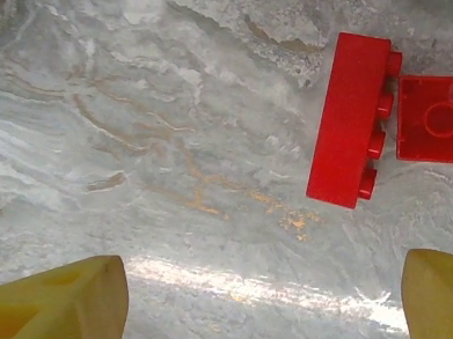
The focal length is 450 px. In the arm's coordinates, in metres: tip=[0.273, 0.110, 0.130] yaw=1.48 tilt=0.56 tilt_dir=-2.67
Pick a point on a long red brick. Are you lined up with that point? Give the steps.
Long red brick: pixel (351, 120)
Spot straight below the gripper: (332, 201)
Error right in the image ~ 0.007 m
Error up in the image ~ 0.030 m
Image right, in the arm's axes = (cos(yaw), sin(yaw)) = (cos(1.48), sin(1.48)) = (0.091, 0.996)
Image up, in the arm's axes = (-sin(yaw), cos(yaw)) = (-0.996, 0.091)
Move = error right * image right + error up * image up = 0.007 * (0.091, 0.996) + 0.030 * (-0.996, 0.091) = (-0.029, 0.010) m
Target = tip + move = (0.273, 0.110) + (-0.029, 0.010) = (0.244, 0.120) m
Length of the move = sqrt((-0.029)**2 + 0.010**2) = 0.031 m
Lined up (within 0.02 m)? 0.031 >= 0.02, so no
